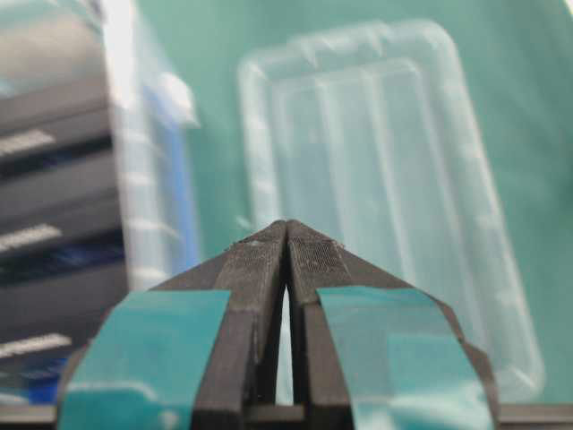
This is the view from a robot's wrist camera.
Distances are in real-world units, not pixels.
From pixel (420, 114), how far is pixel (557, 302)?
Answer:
~19.3 cm.
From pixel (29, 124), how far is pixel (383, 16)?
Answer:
~33.8 cm.
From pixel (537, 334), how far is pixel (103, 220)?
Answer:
~33.3 cm.
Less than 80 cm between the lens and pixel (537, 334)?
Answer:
Yes.
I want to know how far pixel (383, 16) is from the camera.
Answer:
~55.1 cm.
